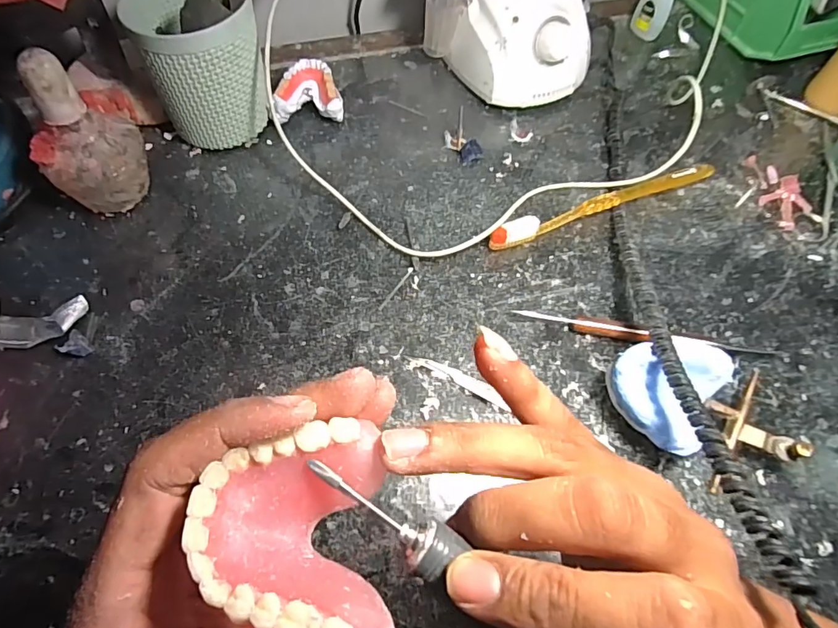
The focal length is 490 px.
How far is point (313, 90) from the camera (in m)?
0.425
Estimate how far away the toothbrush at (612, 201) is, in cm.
37.8
